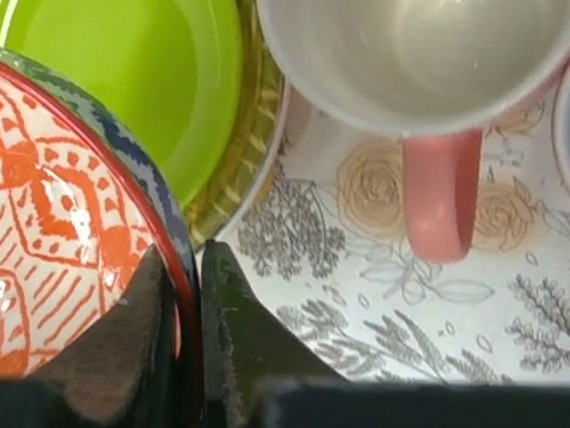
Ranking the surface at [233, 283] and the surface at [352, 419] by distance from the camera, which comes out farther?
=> surface at [233, 283]
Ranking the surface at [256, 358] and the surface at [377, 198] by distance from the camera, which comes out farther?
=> surface at [377, 198]
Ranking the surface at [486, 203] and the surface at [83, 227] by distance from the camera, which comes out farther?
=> surface at [486, 203]
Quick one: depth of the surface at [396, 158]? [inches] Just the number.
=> 11.0
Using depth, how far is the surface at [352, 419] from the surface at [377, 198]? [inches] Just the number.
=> 10.0
